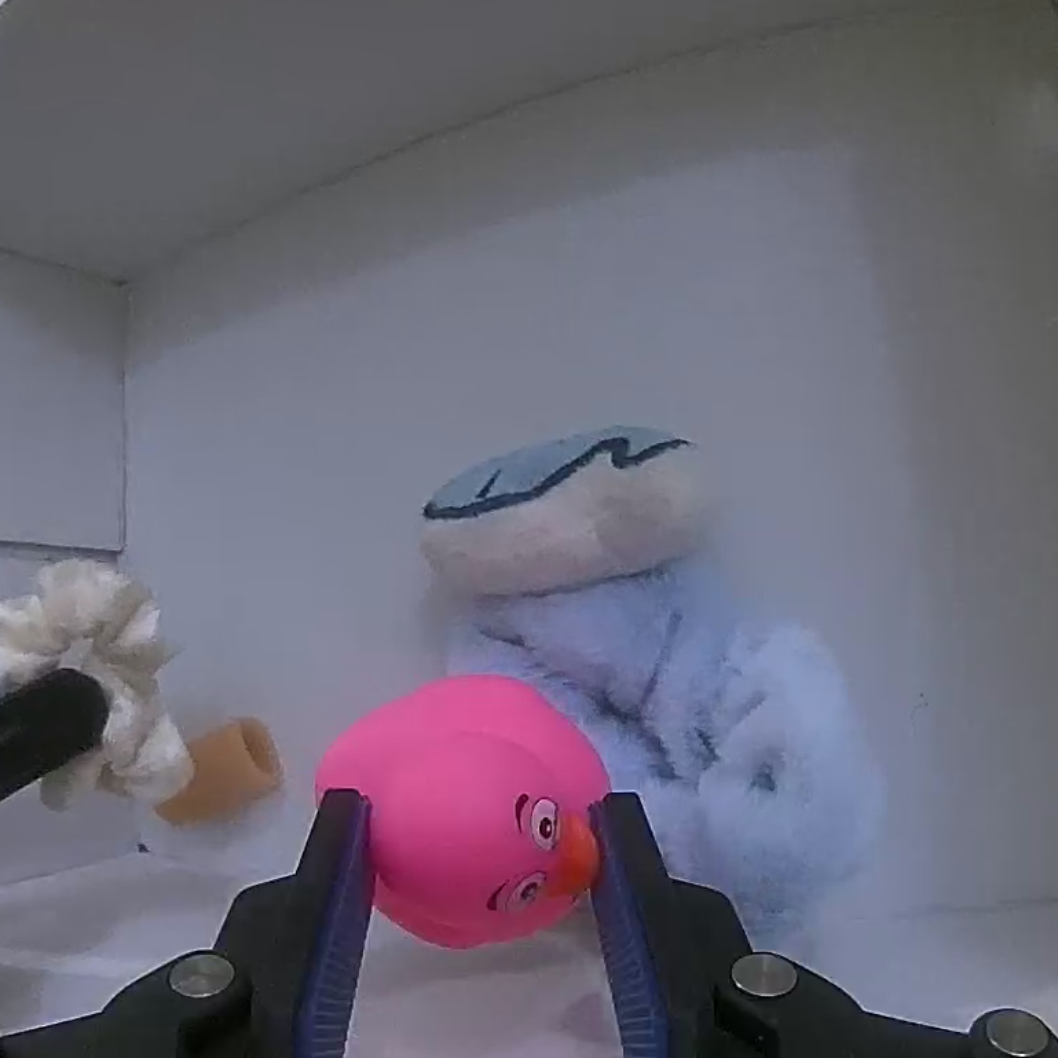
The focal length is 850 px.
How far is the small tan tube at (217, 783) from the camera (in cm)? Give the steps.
Physical size ≈ 2.8 cm
Endpoints: (196, 737), (235, 819)
Size in pixels = √((235 − 196)² + (819 − 737)²) = 91 px
Distance = focal length × physical size ÷ size in pixels = 850 × 2.8 ÷ 91 = 26.2 cm
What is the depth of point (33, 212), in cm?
22.9
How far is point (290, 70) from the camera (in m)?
0.186
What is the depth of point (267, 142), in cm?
21.7
